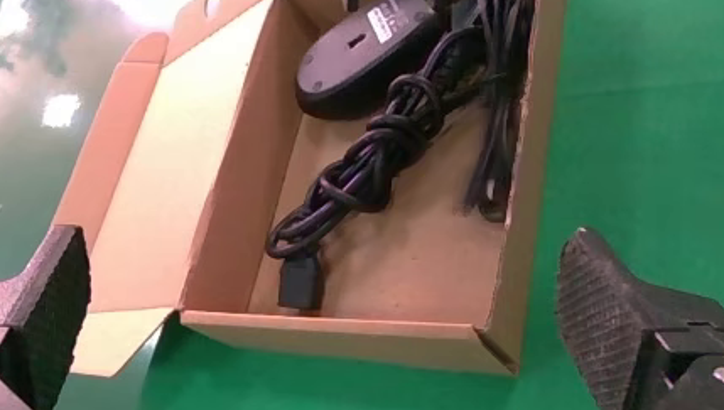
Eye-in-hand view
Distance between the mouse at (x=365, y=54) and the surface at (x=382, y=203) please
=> about 9.6 cm
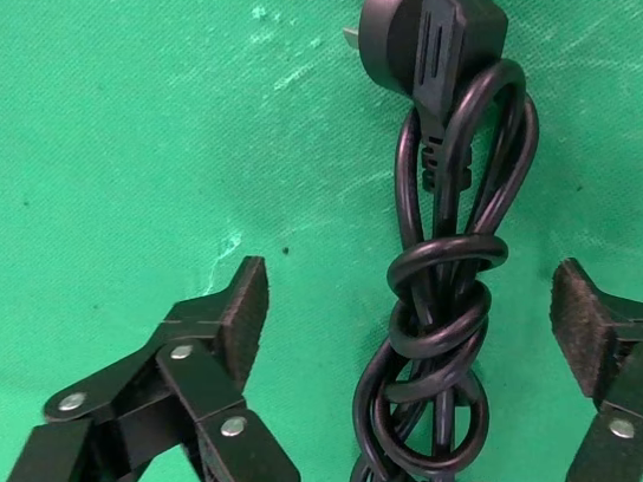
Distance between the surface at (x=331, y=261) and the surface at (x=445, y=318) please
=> about 5.6 cm
